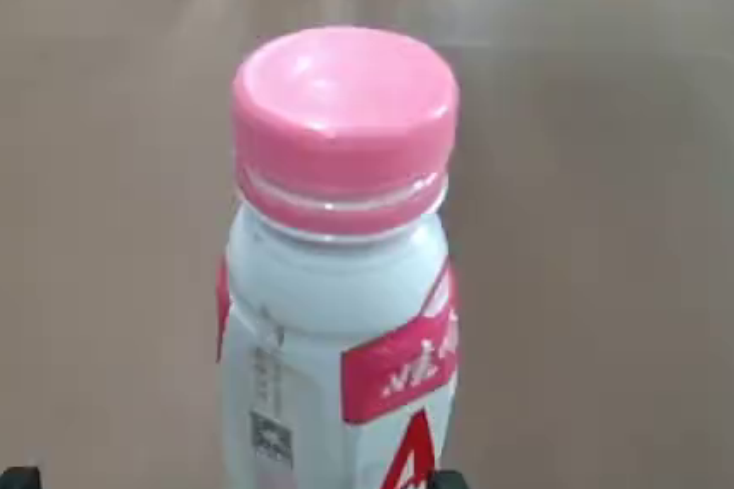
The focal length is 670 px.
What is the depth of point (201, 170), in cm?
43.6
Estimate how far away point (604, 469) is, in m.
0.274
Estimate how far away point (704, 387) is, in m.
0.300
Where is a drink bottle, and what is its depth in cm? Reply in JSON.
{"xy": [341, 377], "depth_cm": 13.1}
